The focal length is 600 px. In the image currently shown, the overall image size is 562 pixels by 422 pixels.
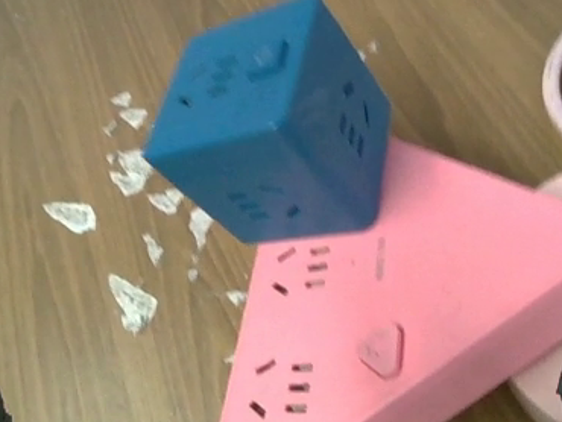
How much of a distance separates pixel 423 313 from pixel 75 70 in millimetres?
273

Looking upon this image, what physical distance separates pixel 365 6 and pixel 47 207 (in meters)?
0.201

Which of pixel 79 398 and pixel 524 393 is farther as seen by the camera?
pixel 79 398

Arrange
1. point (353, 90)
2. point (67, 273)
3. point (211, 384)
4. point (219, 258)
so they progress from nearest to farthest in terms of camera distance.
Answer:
point (353, 90) → point (211, 384) → point (219, 258) → point (67, 273)

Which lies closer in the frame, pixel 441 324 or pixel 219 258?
pixel 441 324

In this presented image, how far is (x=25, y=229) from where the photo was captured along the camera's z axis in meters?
0.311

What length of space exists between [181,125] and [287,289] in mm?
67

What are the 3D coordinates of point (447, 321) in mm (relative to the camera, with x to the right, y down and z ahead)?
(47, 31, 171)

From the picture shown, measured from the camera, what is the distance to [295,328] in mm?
198

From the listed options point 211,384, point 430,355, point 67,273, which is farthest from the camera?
point 67,273

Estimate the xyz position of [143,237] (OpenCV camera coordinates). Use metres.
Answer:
(-0.066, 0.013, 0.287)

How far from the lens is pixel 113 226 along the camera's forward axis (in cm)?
29.5

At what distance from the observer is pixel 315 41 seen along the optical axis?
18.4cm

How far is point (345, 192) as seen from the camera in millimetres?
192

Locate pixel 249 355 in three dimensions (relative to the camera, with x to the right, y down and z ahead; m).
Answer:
(-0.010, 0.049, 0.203)

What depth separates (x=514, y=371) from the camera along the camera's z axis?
0.583 feet

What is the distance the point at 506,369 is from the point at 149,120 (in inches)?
8.75

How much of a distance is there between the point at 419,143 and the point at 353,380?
129mm

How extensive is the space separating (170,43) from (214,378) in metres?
0.199

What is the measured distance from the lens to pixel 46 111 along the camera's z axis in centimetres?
34.9

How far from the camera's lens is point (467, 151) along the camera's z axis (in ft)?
0.852

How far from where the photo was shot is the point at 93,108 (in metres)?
0.339

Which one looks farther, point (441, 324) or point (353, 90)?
point (353, 90)
